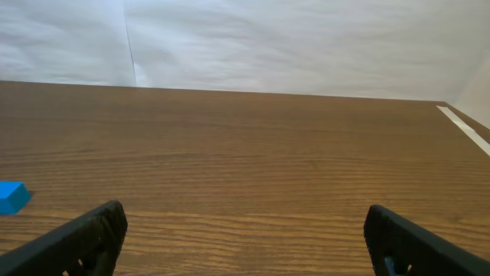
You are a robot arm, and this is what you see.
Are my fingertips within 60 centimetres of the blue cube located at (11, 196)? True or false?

True

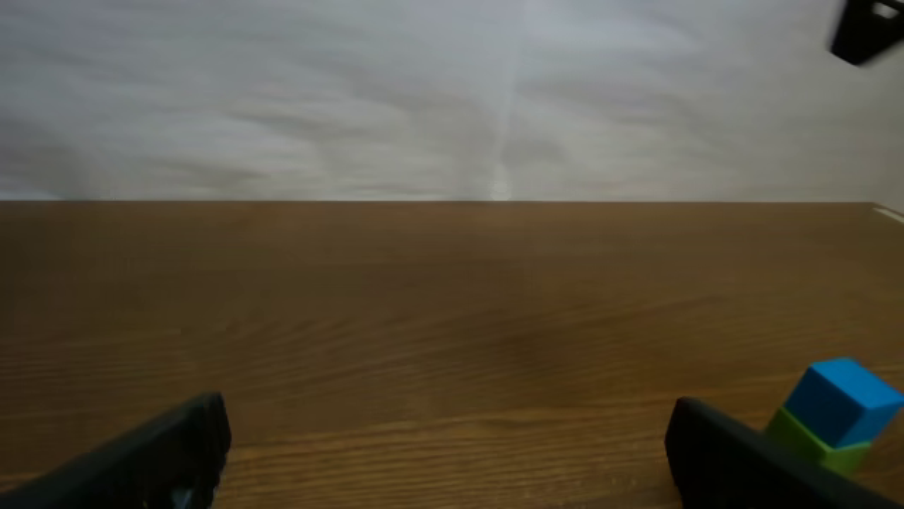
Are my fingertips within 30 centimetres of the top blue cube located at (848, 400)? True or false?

True

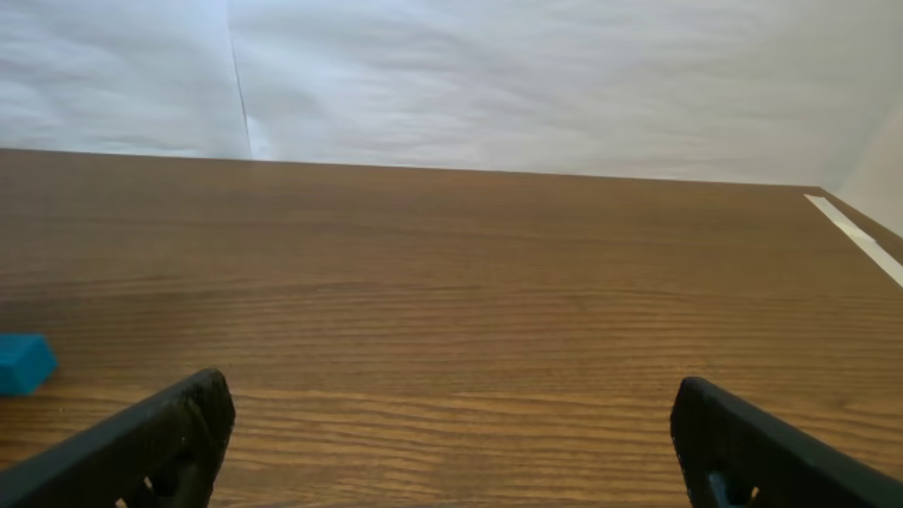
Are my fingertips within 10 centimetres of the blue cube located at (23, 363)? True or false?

False

